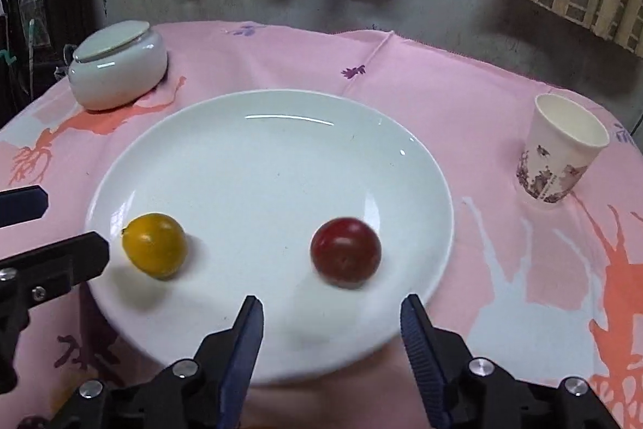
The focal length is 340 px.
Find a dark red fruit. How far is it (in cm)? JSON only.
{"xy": [345, 247], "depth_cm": 18.1}
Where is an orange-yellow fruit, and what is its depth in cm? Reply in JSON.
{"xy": [154, 240], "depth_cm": 17.7}
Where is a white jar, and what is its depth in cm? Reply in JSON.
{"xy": [121, 60], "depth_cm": 29.7}
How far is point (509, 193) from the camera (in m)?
0.261
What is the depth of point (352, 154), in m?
0.273
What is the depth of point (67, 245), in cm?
9.3
